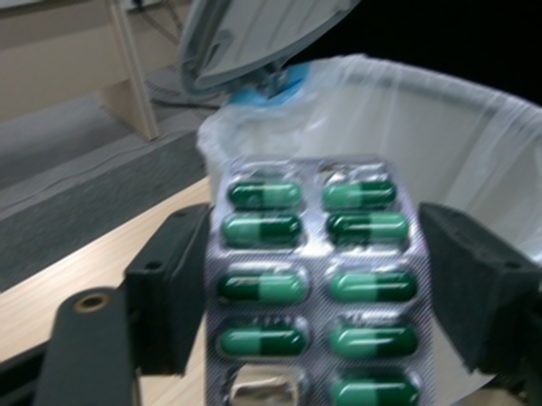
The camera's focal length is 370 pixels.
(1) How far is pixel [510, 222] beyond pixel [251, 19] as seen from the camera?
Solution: 5 cm
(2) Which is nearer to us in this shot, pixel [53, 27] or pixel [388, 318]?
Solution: pixel [388, 318]
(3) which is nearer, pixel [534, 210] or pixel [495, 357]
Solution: pixel [495, 357]
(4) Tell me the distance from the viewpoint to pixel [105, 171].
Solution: 167 cm
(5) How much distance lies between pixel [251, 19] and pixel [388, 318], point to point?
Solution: 18 cm
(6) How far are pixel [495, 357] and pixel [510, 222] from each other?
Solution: 22 cm
